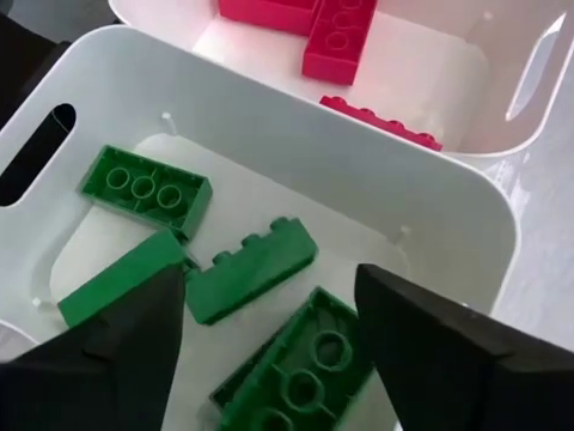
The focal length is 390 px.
Prompt: In this frame rotated by 180 degrees, is the red block near (343,23) to the left or right of the small green block near (159,252)?
Response: left

Prompt: If a person has spotted the small green block near (159,252), is looking rightward in the picture the right advice for finding the red block near (343,23)?
Response: yes

